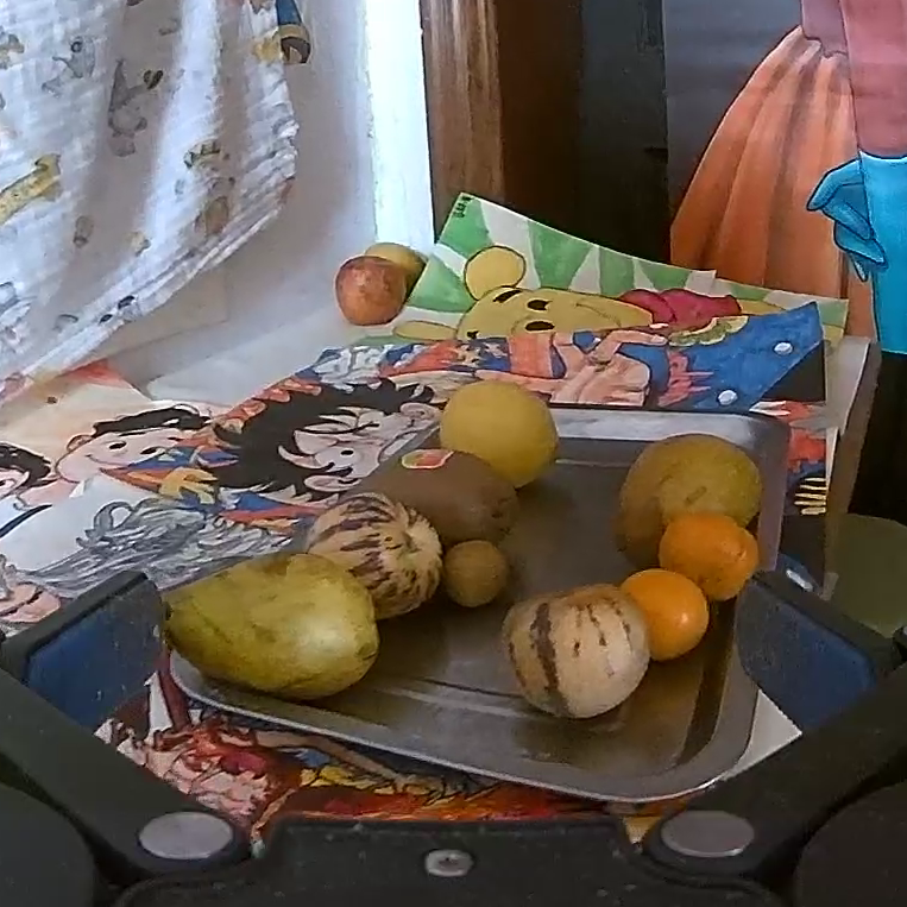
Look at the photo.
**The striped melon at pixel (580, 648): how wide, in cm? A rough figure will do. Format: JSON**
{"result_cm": 4}

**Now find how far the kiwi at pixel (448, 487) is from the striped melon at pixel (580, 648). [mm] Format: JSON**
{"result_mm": 120}

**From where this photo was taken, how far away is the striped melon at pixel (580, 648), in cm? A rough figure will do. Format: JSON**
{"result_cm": 26}

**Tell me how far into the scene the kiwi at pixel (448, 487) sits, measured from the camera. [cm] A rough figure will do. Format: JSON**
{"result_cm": 37}

